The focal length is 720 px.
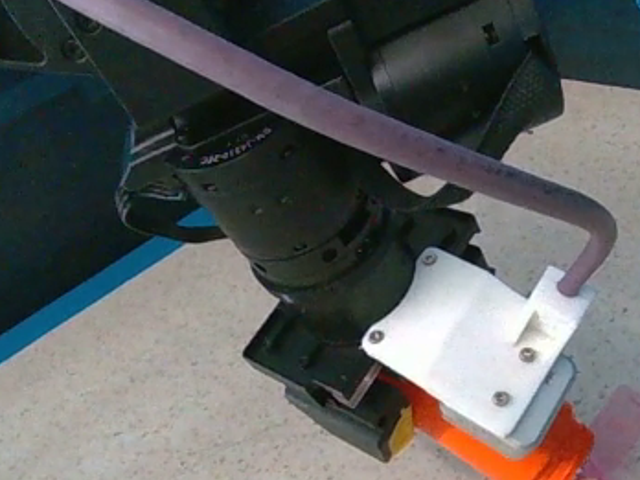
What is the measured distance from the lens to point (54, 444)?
55.6cm

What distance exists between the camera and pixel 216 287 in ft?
2.17

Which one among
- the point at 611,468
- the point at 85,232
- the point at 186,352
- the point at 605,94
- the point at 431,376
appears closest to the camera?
the point at 431,376

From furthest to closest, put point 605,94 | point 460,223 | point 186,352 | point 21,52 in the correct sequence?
1. point 605,94
2. point 186,352
3. point 460,223
4. point 21,52

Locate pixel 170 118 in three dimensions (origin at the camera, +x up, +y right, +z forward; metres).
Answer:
(0.037, -0.046, 0.236)

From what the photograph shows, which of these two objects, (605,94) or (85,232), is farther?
(85,232)

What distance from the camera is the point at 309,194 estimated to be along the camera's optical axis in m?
0.24

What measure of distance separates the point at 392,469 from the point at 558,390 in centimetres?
18.2

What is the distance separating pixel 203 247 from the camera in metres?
0.74

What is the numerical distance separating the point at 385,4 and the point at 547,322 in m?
0.12

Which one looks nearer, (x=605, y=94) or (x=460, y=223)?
(x=460, y=223)

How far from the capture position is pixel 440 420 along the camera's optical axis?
0.32m

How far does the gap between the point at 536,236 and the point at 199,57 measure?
464 millimetres

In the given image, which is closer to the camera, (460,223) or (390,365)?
(390,365)

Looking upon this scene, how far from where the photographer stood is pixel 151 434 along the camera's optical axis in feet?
1.71

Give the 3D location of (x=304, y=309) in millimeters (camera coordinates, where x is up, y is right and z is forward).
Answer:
(-28, -6, 284)

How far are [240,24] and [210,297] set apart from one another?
1.485 feet

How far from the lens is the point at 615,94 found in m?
0.70

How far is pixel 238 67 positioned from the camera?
136mm

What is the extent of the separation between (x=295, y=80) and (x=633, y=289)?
0.40m

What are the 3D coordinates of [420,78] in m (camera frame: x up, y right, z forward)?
(0.048, 0.030, 0.219)

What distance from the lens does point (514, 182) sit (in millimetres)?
149

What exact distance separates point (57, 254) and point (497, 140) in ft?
2.10
